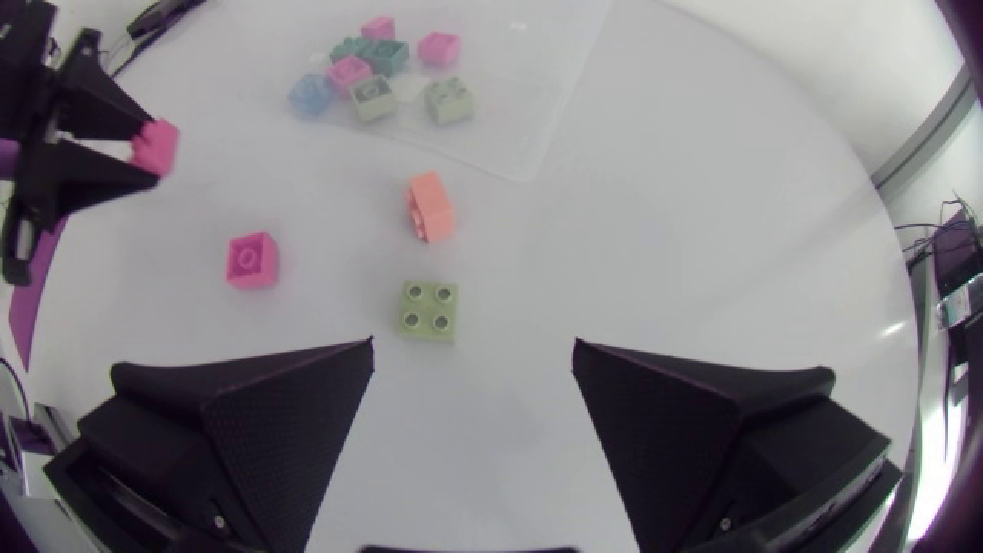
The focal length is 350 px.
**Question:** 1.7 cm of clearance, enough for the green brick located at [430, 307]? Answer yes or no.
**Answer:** No.

